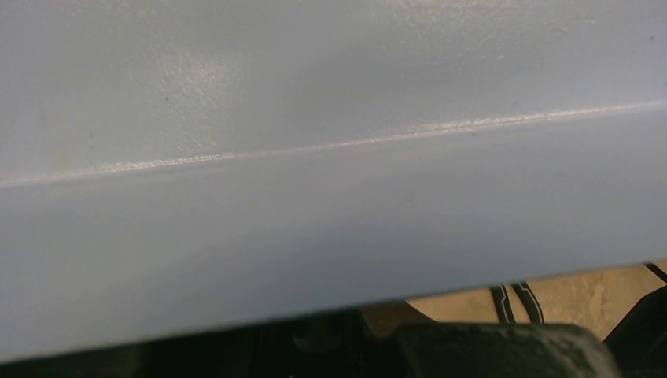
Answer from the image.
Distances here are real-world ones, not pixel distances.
How far is the spot at pixel (624, 293) to the spot at pixel (591, 324)? A rough figure will do. Write numbers in words.
Answer:
Three inches.
Let me know the depth of the spot at pixel (624, 293). A rough figure will do. Write numbers in words.
Answer:
Nineteen inches.
Depth to the spot at pixel (619, 288), please. A rough figure will do. Write numbers in words.
Answer:
Nineteen inches.
The spot at pixel (591, 324): less than 32 inches from camera? (Y/N)
Answer:
Y.
At what distance from the camera does the spot at pixel (604, 287) appear? A rough figure will do. Write numbers in words.
Answer:
Nineteen inches.
